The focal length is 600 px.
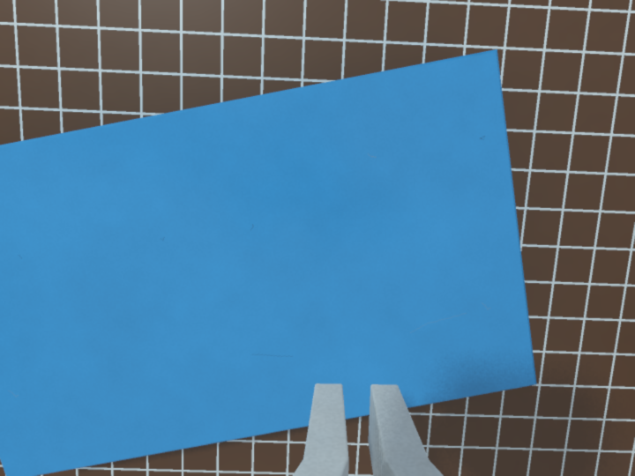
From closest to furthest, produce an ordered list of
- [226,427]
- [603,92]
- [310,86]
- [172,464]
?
1. [310,86]
2. [226,427]
3. [603,92]
4. [172,464]

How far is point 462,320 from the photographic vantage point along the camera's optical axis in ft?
0.74

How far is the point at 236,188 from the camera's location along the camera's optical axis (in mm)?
212

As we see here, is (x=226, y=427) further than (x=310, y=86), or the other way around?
(x=226, y=427)

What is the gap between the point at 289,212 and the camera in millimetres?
214

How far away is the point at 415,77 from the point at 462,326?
0.305 feet

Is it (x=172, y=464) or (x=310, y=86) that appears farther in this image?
(x=172, y=464)

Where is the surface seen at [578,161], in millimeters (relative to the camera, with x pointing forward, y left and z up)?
(258, -113, 33)

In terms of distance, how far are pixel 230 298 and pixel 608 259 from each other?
0.17m

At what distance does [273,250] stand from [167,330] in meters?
0.05

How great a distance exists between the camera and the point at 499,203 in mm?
215

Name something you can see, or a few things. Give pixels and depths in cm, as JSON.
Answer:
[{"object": "box", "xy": [257, 265], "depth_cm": 21.8}]

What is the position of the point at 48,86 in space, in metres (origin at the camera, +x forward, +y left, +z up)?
(0.247, 0.111, 0.062)

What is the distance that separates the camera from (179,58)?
246 mm

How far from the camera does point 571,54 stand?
24.9 centimetres

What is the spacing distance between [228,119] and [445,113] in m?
0.07

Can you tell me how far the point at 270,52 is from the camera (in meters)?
0.25

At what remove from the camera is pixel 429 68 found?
0.672 ft
